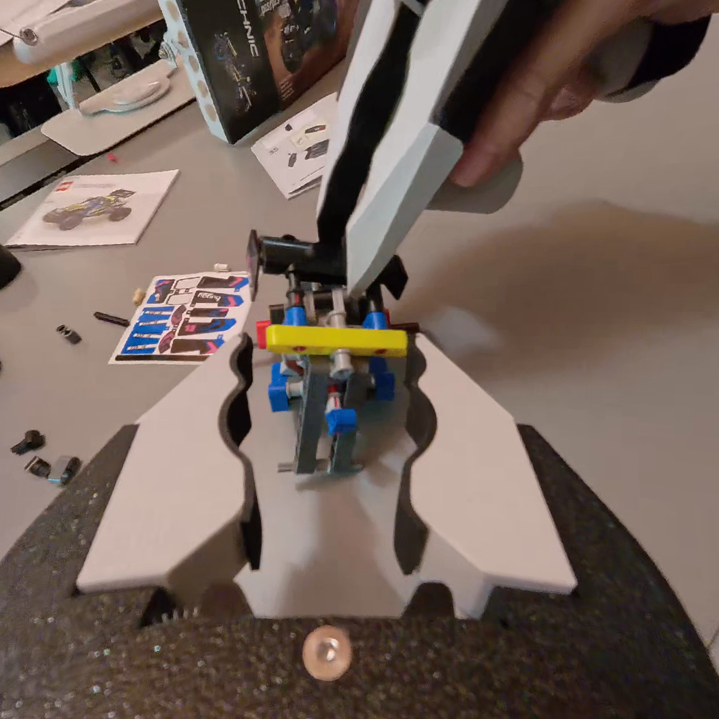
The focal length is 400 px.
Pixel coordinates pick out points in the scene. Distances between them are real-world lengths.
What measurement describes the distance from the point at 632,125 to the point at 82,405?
16.31 inches

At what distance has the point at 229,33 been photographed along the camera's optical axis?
0.335 meters

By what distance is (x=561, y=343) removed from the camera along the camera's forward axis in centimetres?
20.8

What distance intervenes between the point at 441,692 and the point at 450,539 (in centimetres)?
2.4

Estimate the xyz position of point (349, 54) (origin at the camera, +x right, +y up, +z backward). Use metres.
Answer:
(-0.005, 0.125, -0.171)

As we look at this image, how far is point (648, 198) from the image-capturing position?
261 millimetres

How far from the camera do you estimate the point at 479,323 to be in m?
0.222

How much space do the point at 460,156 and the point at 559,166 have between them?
0.647ft

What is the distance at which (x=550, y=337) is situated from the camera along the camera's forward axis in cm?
21.1

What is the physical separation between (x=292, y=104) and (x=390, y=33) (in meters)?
0.322

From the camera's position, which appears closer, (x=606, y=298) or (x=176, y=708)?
(x=176, y=708)

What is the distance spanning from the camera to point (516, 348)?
20.9 centimetres

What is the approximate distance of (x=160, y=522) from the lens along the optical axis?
6.7 cm

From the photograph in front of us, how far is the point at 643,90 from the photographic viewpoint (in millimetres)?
182

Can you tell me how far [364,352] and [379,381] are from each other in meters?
0.024

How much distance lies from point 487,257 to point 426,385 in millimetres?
169

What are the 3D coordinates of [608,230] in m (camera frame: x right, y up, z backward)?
(0.145, 0.075, -0.249)

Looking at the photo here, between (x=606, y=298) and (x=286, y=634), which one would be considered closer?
(x=286, y=634)

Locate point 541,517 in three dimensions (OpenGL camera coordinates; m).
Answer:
(0.033, -0.029, -0.073)

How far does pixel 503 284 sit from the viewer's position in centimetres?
23.6
